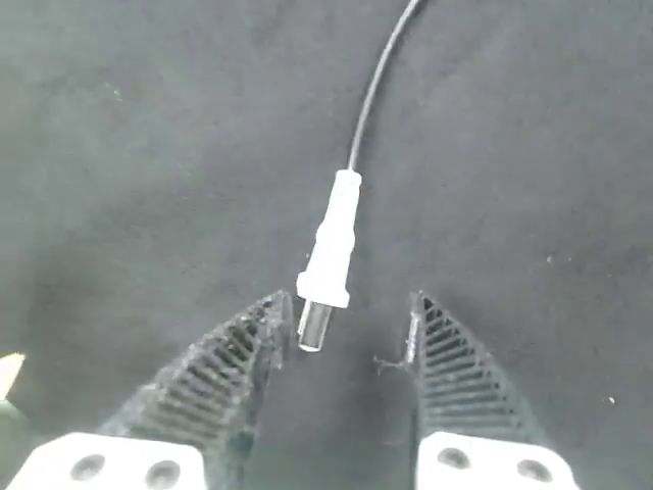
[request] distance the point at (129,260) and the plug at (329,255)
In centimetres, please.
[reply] Looks like 6.0 centimetres.
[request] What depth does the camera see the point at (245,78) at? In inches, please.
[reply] Roughly 5.0 inches.
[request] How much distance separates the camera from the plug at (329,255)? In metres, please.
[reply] 0.133 metres.
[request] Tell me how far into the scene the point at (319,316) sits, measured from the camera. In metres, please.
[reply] It's 0.127 metres away.
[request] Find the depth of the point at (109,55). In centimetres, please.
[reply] Looks like 12.7 centimetres.
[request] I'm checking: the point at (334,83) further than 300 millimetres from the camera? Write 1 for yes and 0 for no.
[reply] 0
